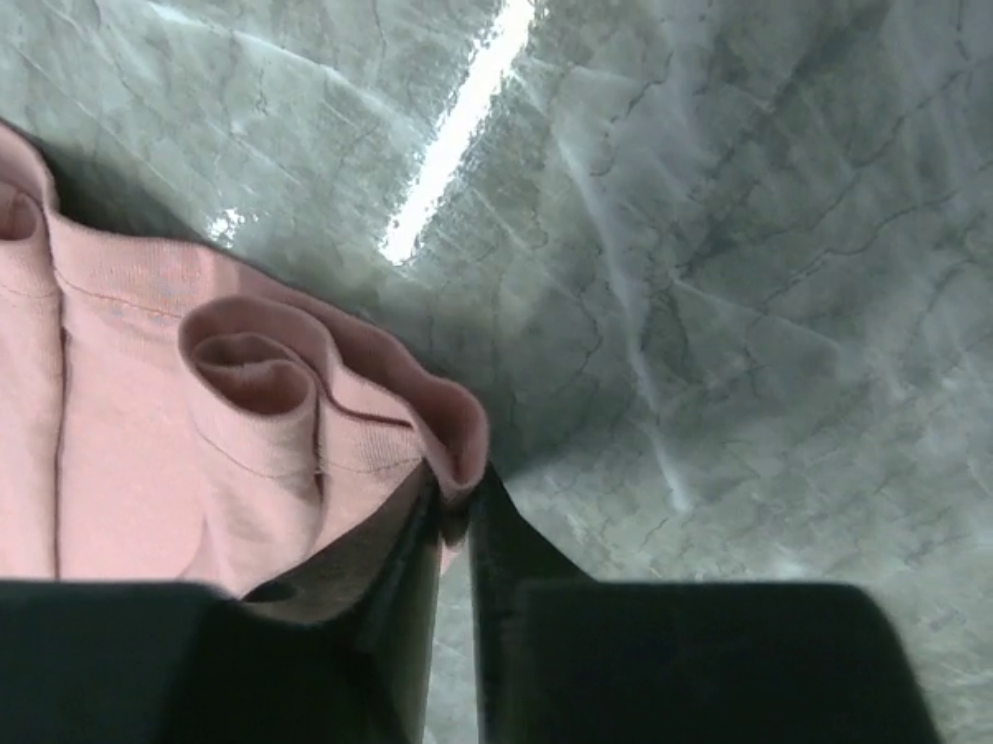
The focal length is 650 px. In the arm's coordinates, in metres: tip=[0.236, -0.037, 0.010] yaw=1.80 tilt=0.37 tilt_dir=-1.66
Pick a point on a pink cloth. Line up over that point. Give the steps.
Pink cloth: pixel (159, 413)
Where the gripper would land: (455, 473)
Gap right in the image ~ -0.086 m
Gap up in the image ~ -0.009 m (measured parallel to the ground, though from here the point appears above the landing spot)
Image right, in the arm's axes = (cos(yaw), sin(yaw)) = (cos(1.80), sin(1.80)) = (-0.227, 0.974)
Image up, in the arm's axes = (-sin(yaw), cos(yaw)) = (-0.974, -0.227)
Move = gap right * image right + gap up * image up = -0.086 * (-0.227, 0.974) + (-0.009) * (-0.974, -0.227) = (0.028, -0.082) m
Target = tip + move = (0.236, -0.037) + (0.028, -0.082) = (0.264, -0.119) m
Distance to move = sqrt(0.028**2 + (-0.082)**2) = 0.087 m
Lined up before the move (within 0.02 m)? 0.087 >= 0.02, so no
